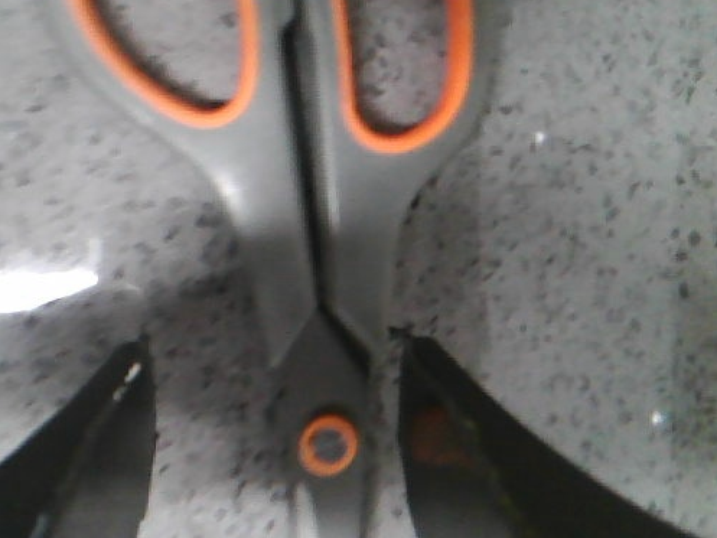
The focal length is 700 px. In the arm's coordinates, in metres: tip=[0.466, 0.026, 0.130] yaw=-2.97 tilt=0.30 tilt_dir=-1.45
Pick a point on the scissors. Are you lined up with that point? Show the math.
Scissors: pixel (318, 186)
Where the gripper would land: (281, 367)
Offset right in the picture ≈ 0.008 m
Offset up in the picture ≈ 0.033 m
Picture right, in the arm's axes = (cos(yaw), sin(yaw)) = (cos(-2.97), sin(-2.97)) = (-0.985, -0.171)
Picture up, in the arm's axes = (-sin(yaw), cos(yaw)) = (0.171, -0.985)
Move = offset right × picture right + offset up × picture up = 0.008 × (-0.985, -0.171) + 0.033 × (0.171, -0.985) = (-0.002, -0.034) m
Goal = tip + move = (0.466, 0.026) + (-0.002, -0.034) = (0.464, -0.008) m
Length of the move = √((-0.002)² + (-0.034)²) = 0.034 m
Lined up (within 0.02 m)? 0.034 ≥ 0.02, so no
